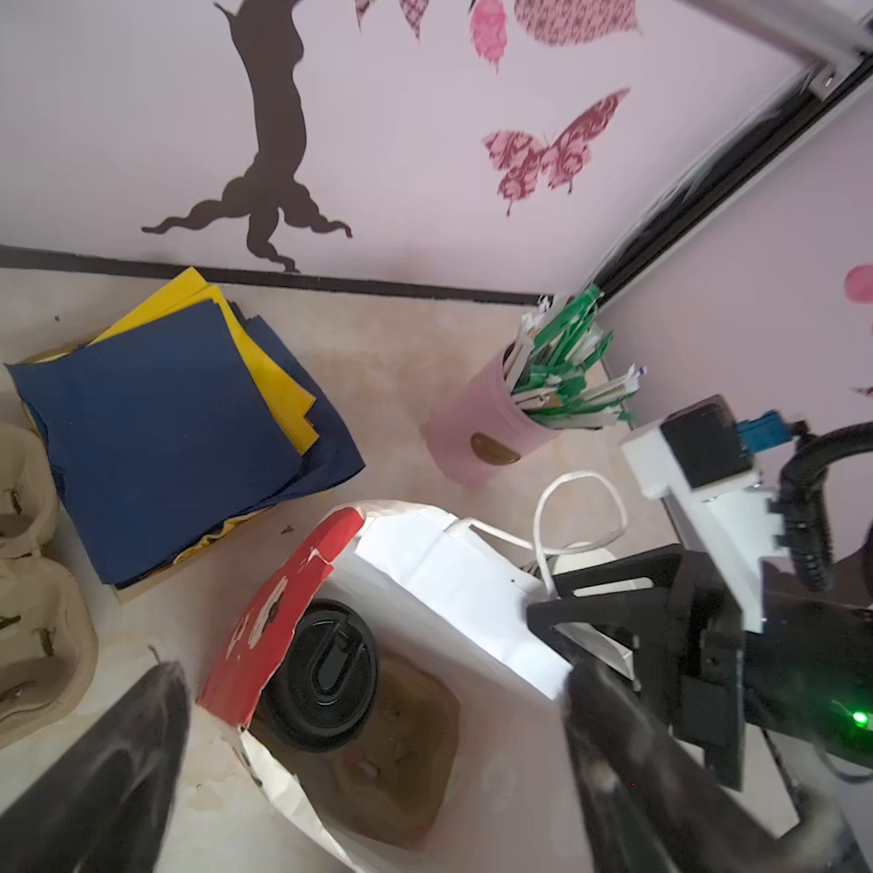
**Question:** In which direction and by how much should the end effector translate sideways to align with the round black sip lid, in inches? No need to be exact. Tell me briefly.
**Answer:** 1 inch to the left or so.

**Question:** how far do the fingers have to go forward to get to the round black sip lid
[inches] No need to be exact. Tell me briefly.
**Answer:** Something like 6 inches.

